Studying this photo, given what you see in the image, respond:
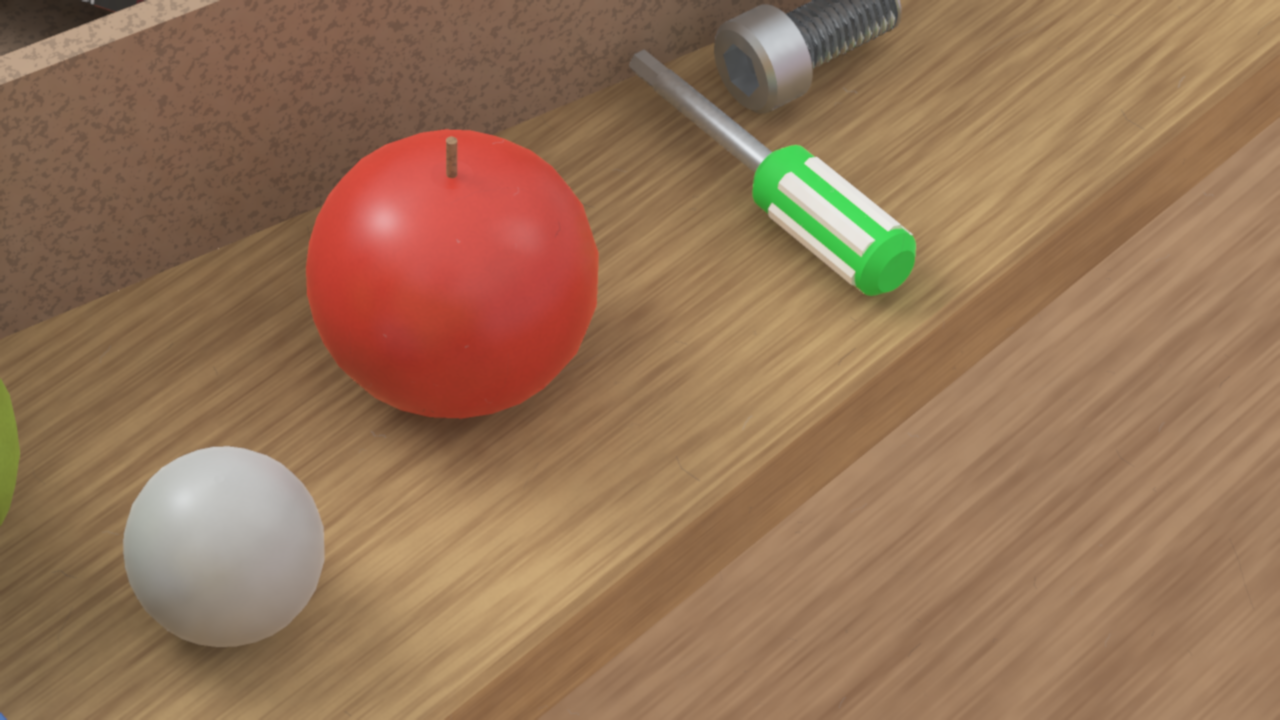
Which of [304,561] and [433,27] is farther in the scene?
[433,27]

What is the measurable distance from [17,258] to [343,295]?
8.5cm

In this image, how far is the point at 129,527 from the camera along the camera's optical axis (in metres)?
0.79

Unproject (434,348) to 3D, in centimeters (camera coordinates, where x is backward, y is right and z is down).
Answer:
(-81.6, -4.5, -0.3)

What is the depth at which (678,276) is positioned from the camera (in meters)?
0.89

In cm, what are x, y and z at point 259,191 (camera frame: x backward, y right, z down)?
(-88.7, -9.1, -4.0)

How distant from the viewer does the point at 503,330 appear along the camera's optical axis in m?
0.82

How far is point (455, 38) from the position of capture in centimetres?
89.3

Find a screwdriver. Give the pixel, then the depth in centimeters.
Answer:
(801, 193), 88.5 centimeters

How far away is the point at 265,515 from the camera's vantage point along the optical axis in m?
0.78

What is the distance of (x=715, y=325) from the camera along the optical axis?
878 millimetres

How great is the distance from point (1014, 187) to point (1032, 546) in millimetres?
776

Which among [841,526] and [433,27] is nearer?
[433,27]

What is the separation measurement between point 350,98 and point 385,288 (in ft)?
0.28

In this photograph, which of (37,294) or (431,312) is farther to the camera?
(37,294)

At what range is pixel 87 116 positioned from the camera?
839 mm

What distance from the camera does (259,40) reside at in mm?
855

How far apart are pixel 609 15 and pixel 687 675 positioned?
0.73 metres

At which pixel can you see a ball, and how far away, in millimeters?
(224,547), 775 millimeters
